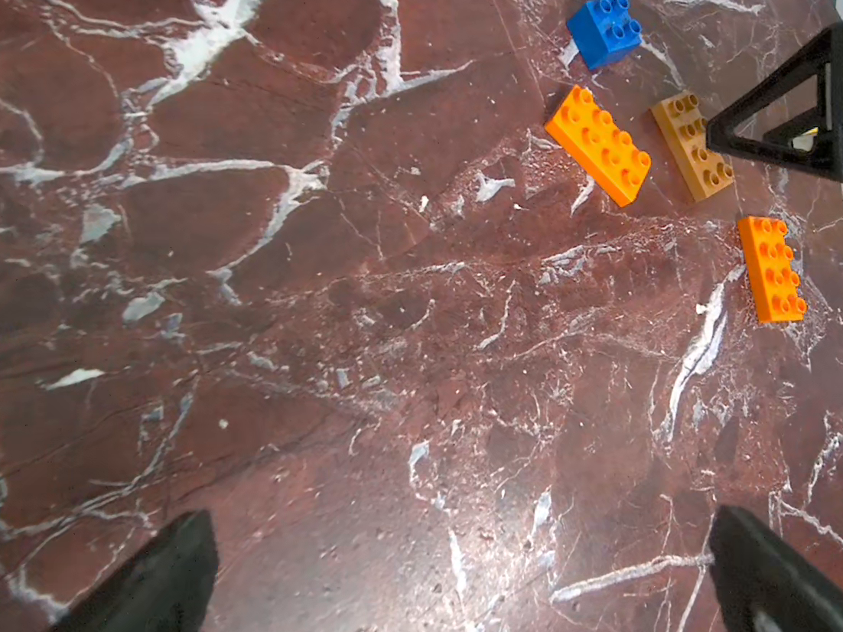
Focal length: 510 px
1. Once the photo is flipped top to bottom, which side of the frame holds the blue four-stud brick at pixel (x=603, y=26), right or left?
Right
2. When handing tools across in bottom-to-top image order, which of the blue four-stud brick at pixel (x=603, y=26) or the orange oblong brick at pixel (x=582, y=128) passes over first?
The orange oblong brick
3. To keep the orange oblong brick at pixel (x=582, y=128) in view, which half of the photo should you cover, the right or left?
Left
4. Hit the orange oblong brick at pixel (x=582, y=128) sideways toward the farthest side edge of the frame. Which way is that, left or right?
Left
